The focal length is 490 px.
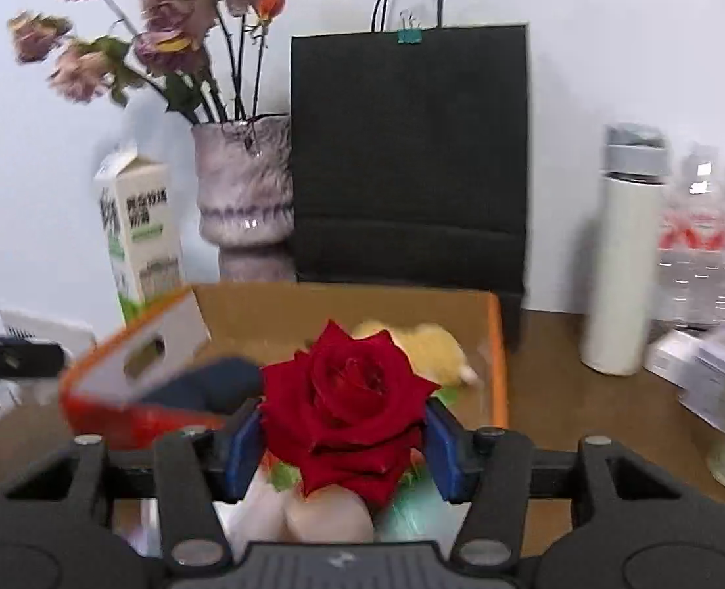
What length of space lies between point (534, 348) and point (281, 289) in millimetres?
278

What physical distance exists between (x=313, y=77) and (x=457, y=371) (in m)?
0.328

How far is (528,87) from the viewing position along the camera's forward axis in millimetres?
395

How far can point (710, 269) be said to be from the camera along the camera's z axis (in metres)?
0.456

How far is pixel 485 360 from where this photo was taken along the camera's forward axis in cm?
40.7

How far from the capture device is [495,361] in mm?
344

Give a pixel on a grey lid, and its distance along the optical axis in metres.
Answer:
[635,152], 0.360 metres

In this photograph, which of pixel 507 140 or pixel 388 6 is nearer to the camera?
pixel 507 140

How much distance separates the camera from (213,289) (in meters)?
0.526

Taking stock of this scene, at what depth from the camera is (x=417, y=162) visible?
47.2 centimetres

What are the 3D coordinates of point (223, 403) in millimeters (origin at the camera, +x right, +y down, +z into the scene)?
(-116, 92, 391)

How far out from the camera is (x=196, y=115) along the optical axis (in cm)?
54.4

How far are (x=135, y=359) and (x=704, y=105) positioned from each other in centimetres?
67.2

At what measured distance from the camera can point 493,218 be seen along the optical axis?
1.505 ft

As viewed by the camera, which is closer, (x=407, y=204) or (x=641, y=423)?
(x=641, y=423)

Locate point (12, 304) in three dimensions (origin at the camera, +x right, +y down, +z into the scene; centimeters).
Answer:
(-90.5, 2.6, 103.3)

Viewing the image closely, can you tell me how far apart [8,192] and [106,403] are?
2.941 feet

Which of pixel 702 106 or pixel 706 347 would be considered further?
pixel 702 106
